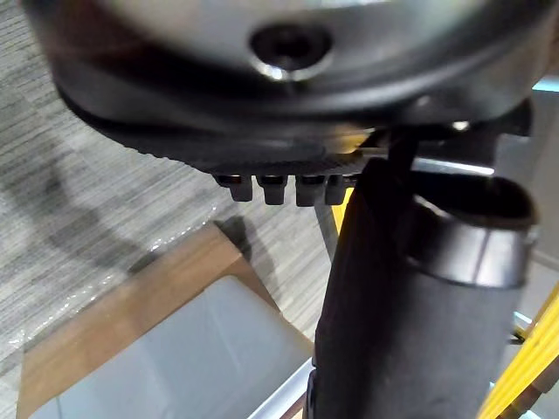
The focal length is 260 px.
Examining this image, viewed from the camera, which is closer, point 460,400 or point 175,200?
point 460,400

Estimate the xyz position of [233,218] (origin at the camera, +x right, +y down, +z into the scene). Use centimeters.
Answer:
(-19.4, -1.7, 88.2)

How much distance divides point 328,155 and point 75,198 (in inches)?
28.22

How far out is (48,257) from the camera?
23.73 inches

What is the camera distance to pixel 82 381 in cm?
54.9

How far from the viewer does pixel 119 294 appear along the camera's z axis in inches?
27.51

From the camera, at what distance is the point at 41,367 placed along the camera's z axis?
62.3 cm

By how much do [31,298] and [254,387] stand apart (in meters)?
0.60

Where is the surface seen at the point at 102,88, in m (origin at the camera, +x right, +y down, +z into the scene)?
(-0.033, -0.023, 0.045)

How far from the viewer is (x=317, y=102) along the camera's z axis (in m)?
0.04

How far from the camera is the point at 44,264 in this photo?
0.61 meters

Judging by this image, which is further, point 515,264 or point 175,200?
point 175,200

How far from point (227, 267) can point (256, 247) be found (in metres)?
0.39

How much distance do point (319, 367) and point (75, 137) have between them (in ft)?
2.25

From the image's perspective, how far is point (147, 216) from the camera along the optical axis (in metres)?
0.70

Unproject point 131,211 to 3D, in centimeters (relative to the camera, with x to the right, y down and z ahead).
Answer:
(-40.7, -3.0, 66.8)

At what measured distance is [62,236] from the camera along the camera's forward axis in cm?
60.2

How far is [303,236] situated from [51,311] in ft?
2.81

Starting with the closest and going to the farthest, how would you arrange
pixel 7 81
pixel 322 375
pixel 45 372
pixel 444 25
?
pixel 444 25 → pixel 322 375 → pixel 7 81 → pixel 45 372

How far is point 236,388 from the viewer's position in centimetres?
41.8

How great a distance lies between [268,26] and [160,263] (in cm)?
79.0

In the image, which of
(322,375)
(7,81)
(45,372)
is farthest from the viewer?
(45,372)

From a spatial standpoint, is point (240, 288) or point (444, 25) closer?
point (444, 25)
